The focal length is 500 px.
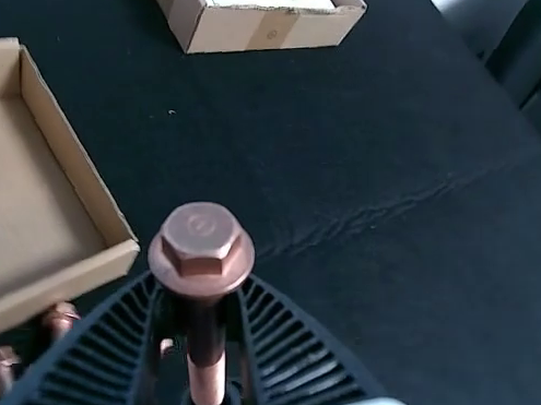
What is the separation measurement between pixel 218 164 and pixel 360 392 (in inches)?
11.46

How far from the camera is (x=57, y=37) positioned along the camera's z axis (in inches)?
14.10

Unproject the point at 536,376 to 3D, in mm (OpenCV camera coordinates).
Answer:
(203, 133, 393)

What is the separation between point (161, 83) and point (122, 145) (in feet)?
0.234

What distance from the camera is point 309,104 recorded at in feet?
1.473

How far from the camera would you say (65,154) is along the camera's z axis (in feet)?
0.976

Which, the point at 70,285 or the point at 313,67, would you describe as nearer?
the point at 70,285

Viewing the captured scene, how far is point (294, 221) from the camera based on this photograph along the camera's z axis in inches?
14.53

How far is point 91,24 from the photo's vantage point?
14.93 inches

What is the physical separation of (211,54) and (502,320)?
32.4 cm

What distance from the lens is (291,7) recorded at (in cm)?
41.9

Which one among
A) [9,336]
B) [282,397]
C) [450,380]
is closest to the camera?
[282,397]

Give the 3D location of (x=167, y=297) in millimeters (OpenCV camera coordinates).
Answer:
(-24, 22, 116)

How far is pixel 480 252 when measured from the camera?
1.449ft

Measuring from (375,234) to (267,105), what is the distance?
140mm

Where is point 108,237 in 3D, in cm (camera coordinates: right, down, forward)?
(-9.5, 2.1, 28.8)

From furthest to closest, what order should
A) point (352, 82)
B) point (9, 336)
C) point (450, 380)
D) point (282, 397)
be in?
point (352, 82) > point (450, 380) > point (9, 336) > point (282, 397)

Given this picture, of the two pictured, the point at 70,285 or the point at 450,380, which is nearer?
the point at 70,285

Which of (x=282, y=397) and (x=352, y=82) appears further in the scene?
(x=352, y=82)

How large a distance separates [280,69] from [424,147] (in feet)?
0.526

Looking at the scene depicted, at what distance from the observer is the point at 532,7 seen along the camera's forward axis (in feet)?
2.518

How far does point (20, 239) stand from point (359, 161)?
10.99 inches

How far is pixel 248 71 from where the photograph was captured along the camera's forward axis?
0.434 metres
